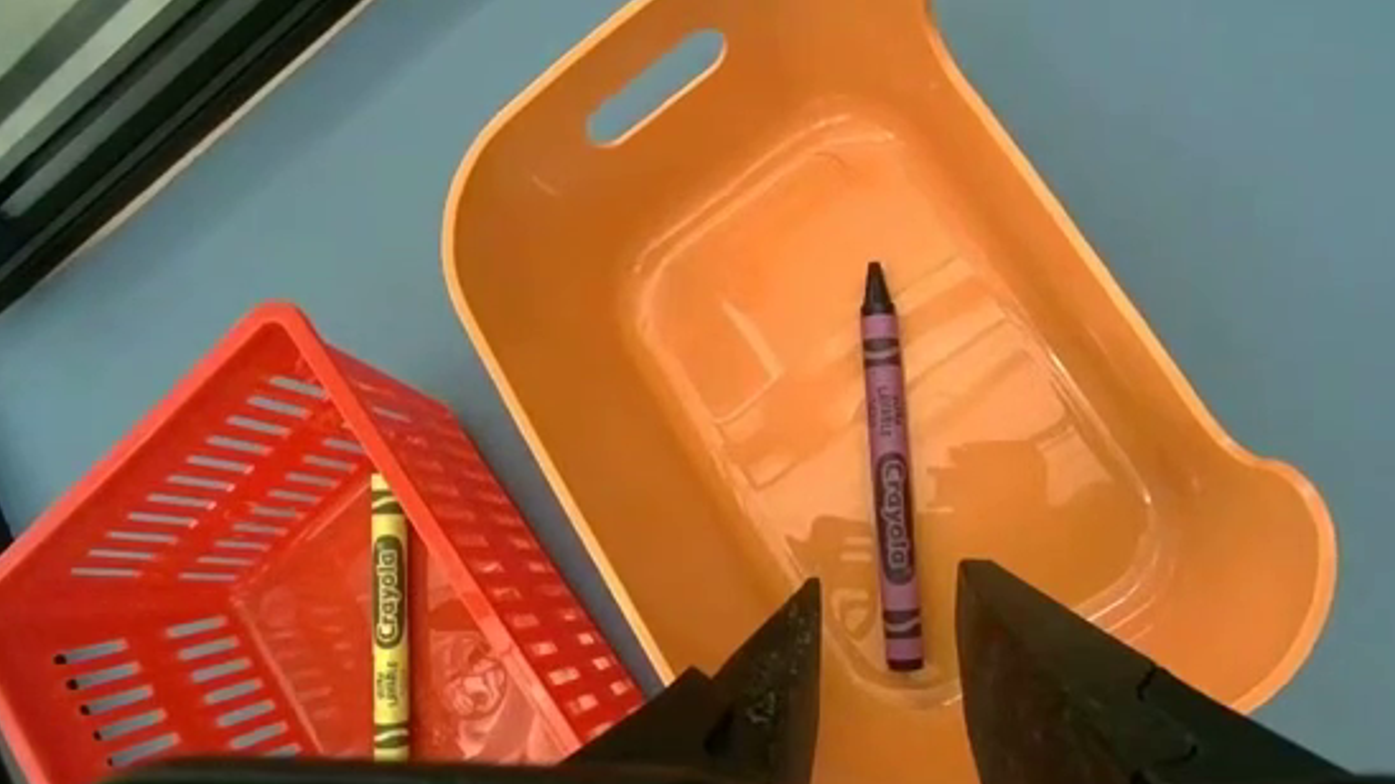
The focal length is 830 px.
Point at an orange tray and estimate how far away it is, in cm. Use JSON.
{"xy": [658, 255], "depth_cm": 20.6}
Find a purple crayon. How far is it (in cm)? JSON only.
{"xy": [882, 350], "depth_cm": 18.9}
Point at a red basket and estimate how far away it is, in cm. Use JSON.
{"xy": [169, 637], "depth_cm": 21.8}
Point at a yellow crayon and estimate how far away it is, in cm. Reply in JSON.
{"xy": [390, 543], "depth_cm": 22.2}
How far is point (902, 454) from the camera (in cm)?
18.7
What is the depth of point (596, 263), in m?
0.195
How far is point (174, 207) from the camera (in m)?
0.251
